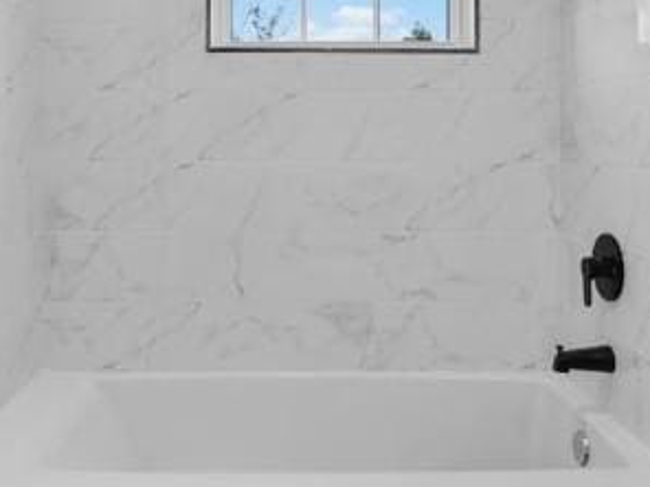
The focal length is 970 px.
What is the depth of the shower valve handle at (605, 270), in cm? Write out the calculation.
Opposite edges: (602, 233), (608, 303)
True size ≈ 16.8 cm
Size in the image = √((608 − 602)² + (303 − 233)²) = 70 px
Distance from the camera = focal length × true size ÷ size in the image = 970 × 16.8 ÷ 70 = 232.8 cm
